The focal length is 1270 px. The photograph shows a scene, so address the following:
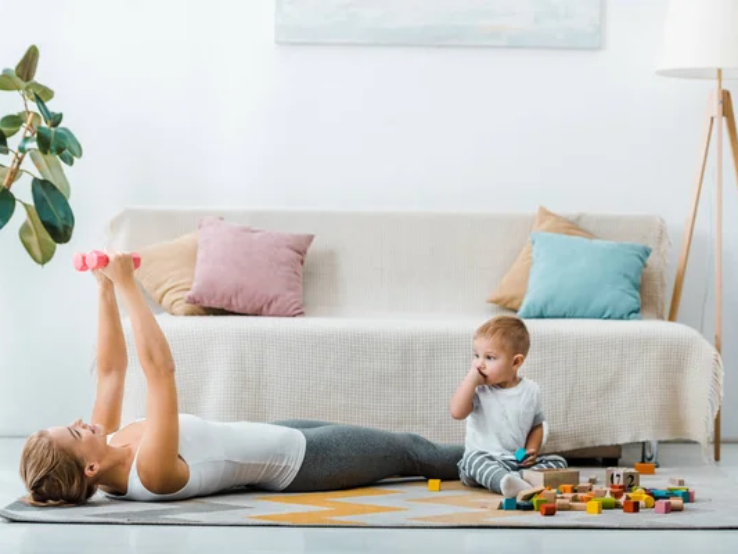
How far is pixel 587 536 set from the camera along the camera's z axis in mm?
2818

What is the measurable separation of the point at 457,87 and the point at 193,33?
106cm

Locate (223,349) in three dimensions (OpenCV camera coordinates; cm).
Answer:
(-46, 23, 398)

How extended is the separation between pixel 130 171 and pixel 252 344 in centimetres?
130

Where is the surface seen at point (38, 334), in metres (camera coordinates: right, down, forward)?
(-1.30, 0.22, 4.98)

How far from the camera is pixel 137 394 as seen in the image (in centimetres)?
398

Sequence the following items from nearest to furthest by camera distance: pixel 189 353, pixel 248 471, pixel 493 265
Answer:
pixel 248 471
pixel 189 353
pixel 493 265

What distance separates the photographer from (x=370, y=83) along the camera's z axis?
4996mm

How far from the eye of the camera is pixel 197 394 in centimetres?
399

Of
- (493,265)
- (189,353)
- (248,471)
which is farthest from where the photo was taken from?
(493,265)

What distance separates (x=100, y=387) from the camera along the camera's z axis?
338 cm

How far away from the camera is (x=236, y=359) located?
3984mm

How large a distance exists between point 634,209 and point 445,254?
83 centimetres

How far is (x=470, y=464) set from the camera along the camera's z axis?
354 cm

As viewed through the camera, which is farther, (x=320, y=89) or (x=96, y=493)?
(x=320, y=89)

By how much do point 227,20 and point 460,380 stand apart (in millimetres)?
1844

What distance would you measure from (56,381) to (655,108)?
2.59 metres

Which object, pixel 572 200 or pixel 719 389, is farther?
pixel 572 200

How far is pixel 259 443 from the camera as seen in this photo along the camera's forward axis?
3247 millimetres

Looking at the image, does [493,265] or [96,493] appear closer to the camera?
[96,493]

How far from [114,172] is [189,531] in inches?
96.0

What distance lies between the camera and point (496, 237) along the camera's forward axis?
477 centimetres

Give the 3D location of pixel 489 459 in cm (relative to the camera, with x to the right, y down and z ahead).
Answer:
(33, 51, 352)
